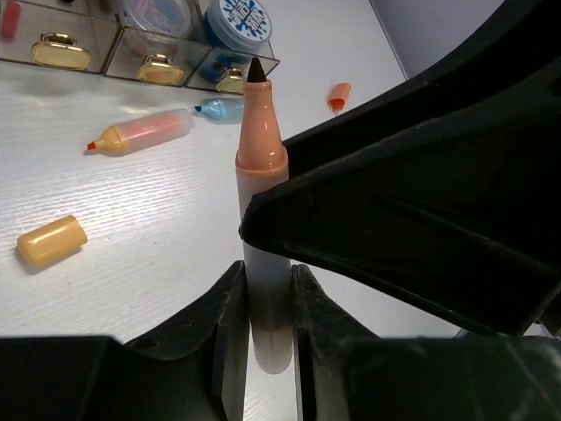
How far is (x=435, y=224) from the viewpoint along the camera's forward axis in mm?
96

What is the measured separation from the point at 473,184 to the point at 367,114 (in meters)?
0.037

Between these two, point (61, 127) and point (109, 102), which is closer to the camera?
point (61, 127)

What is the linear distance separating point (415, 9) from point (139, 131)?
610 millimetres

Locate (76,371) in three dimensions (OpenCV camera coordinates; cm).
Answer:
(-1.8, 1.4, 3.3)

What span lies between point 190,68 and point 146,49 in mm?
50

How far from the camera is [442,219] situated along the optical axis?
96 mm

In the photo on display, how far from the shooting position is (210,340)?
75 mm

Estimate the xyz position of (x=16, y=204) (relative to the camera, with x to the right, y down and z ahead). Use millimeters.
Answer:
(-188, -4, 280)

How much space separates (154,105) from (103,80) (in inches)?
1.86

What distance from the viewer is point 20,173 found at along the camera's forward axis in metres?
0.288

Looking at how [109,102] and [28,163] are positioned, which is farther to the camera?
[109,102]

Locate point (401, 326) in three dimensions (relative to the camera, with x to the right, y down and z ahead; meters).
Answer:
(0.152, 0.146, 0.481)

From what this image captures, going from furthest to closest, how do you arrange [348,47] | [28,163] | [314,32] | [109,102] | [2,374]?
[348,47]
[314,32]
[109,102]
[28,163]
[2,374]

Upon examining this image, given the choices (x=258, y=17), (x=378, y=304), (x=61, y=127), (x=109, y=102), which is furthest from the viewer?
(x=378, y=304)

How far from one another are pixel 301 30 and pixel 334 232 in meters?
0.530

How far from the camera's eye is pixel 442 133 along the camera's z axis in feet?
0.289

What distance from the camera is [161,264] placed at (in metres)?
0.328

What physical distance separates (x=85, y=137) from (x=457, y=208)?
31.5 centimetres

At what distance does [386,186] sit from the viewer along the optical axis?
94 mm

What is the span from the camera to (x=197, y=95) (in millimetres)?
411

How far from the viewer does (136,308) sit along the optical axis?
0.998ft
